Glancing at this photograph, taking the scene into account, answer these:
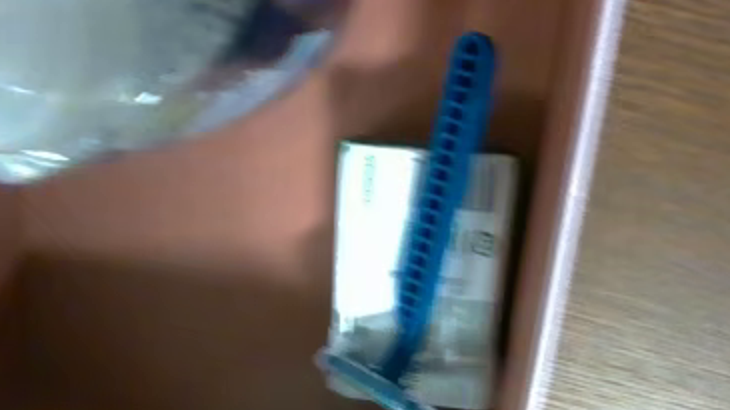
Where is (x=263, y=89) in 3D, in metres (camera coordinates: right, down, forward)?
(-0.030, -0.034, 0.193)

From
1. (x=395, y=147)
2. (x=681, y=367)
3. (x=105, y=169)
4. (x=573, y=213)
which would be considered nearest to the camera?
(x=573, y=213)

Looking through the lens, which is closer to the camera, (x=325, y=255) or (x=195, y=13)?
(x=195, y=13)

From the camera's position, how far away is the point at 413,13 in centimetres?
21.2

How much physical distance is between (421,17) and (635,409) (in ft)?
0.518

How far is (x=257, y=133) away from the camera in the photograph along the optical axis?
0.758 ft

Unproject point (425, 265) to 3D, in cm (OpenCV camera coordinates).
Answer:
(1.9, 1.9, 19.9)

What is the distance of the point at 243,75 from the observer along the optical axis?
0.155 metres

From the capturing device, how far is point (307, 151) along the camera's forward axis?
229mm

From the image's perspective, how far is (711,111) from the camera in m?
0.203

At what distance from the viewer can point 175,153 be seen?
23.8 cm

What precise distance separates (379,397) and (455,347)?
2.9cm

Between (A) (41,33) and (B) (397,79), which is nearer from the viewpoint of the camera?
(A) (41,33)

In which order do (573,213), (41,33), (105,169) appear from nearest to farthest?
(41,33) → (573,213) → (105,169)

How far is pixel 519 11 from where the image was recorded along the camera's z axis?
206 mm

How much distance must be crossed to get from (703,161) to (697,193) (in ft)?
0.035

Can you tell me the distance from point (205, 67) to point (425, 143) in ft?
0.343

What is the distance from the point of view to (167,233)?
246 mm

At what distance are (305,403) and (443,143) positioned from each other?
0.398ft

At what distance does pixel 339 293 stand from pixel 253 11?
0.342 feet

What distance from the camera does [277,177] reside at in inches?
9.18

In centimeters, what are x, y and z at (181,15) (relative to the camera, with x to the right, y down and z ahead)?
(-3.3, -3.4, 12.1)

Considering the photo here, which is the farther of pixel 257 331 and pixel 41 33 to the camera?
pixel 257 331
